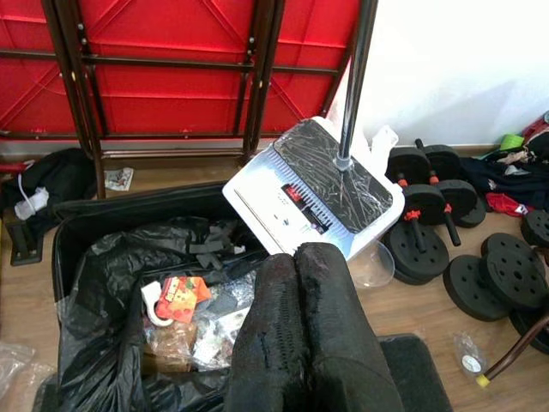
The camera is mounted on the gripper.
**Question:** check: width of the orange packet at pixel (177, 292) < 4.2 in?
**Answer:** yes

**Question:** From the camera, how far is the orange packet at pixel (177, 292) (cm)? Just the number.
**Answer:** 70.3

